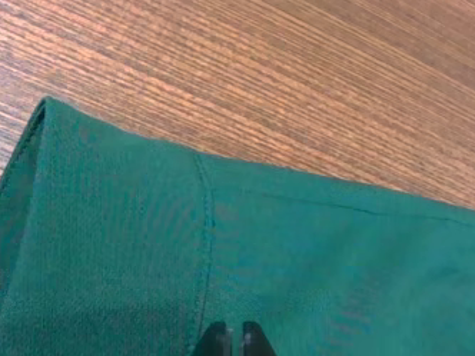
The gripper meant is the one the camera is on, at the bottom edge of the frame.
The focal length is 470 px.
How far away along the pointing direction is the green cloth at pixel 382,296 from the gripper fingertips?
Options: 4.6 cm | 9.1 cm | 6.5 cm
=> 4.6 cm
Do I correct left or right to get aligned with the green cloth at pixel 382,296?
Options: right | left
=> right
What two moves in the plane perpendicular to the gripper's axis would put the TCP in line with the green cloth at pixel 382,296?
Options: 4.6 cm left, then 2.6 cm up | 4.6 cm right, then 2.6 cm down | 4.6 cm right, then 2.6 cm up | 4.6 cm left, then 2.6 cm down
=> 4.6 cm right, then 2.6 cm down
